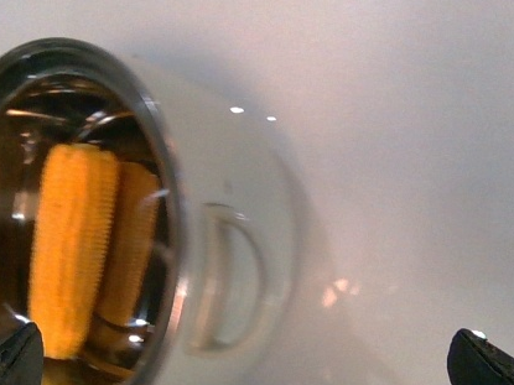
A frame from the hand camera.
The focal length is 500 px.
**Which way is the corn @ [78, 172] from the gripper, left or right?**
Left.

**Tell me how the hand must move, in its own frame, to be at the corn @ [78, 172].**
8.5 centimetres left / 4.9 centimetres down / 20.3 centimetres forward.

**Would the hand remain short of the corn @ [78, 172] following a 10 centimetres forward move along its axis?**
Yep.

